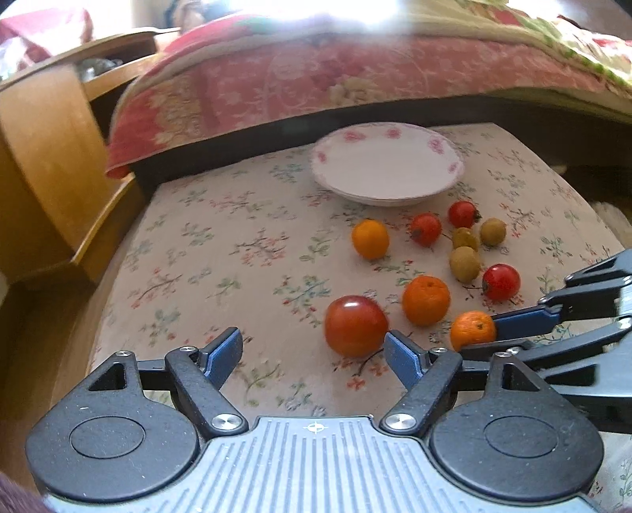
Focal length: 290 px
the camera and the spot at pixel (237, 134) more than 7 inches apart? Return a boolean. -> True
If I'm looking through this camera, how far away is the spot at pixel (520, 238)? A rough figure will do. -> Approx. 24 centimeters
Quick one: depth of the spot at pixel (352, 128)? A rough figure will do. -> Approx. 37 centimeters
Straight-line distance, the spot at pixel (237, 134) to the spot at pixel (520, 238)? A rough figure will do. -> Approx. 38 centimeters
